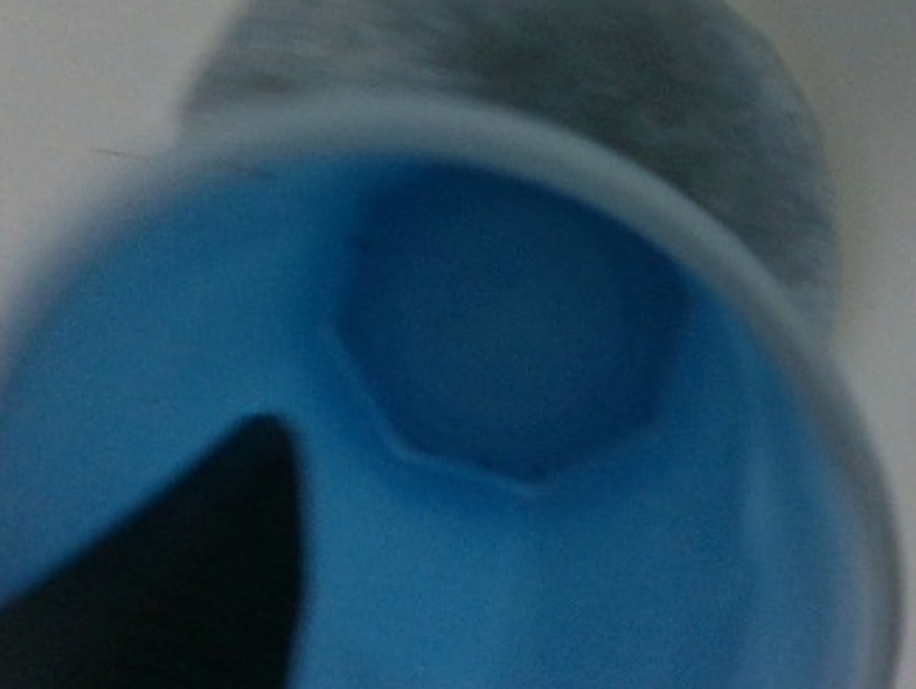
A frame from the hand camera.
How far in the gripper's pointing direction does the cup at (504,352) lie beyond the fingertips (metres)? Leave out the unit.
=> 0.049
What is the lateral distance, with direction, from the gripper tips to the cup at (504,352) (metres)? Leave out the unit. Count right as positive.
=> -0.013
